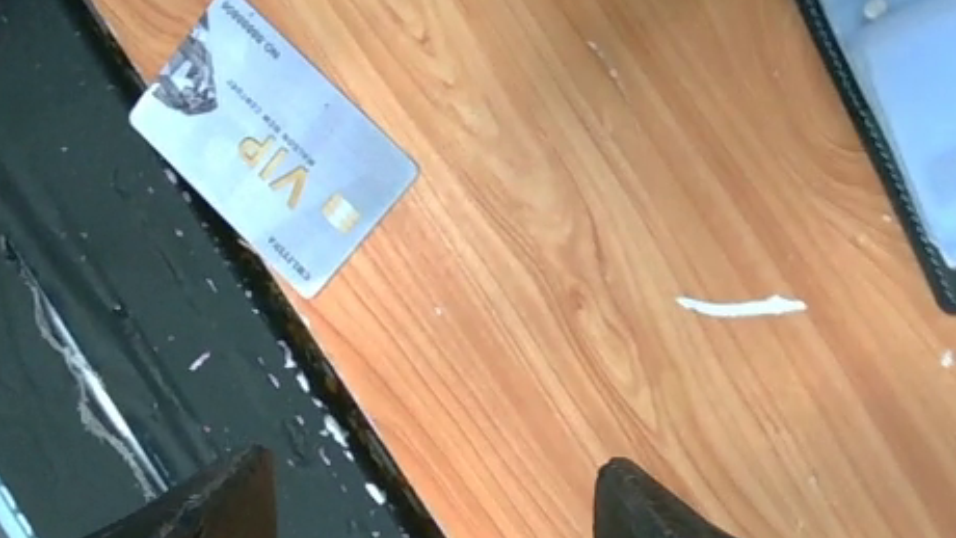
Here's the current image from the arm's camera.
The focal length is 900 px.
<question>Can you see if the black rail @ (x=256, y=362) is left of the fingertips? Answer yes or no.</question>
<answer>Yes.</answer>
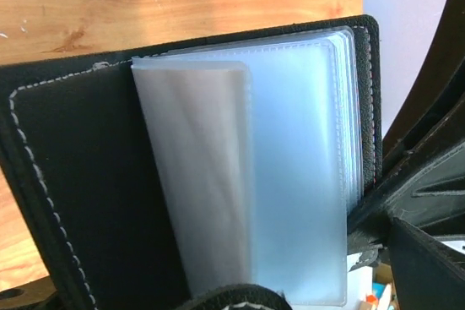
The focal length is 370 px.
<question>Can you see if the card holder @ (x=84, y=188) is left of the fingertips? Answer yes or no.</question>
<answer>Yes.</answer>
